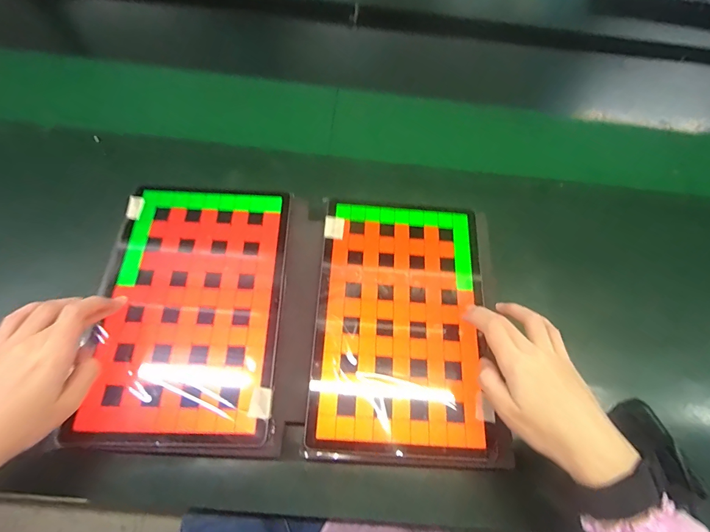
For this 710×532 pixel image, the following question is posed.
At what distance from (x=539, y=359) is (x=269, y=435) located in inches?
9.08

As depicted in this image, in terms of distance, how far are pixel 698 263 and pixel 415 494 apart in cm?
42.5

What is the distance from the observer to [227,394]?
12.71 inches

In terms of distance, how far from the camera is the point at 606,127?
55.7 cm

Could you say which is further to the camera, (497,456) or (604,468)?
(497,456)

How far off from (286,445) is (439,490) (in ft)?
0.470

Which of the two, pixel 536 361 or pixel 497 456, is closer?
pixel 536 361

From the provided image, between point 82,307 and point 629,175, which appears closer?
point 82,307

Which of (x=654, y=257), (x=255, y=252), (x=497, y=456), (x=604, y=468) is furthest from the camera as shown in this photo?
(x=654, y=257)

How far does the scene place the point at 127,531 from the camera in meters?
0.865

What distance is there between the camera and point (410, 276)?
0.381 m

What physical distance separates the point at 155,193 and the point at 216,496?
0.304m

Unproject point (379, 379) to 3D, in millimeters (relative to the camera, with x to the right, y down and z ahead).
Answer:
(22, 103, 336)

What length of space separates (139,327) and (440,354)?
0.280 m

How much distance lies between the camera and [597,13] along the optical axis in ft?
2.315

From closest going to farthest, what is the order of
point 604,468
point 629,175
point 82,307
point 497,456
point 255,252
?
point 604,468 < point 82,307 < point 497,456 < point 255,252 < point 629,175

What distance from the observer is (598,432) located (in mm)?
261

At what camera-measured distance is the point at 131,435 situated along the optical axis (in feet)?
0.999

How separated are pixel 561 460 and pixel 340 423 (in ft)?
0.555

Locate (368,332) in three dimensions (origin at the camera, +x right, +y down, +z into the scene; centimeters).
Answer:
(1.3, 6.4, 35.4)

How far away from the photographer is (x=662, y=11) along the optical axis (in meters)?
0.655

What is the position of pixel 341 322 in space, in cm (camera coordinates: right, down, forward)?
(-1.3, 5.4, 35.7)

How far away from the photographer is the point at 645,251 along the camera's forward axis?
1.495 ft
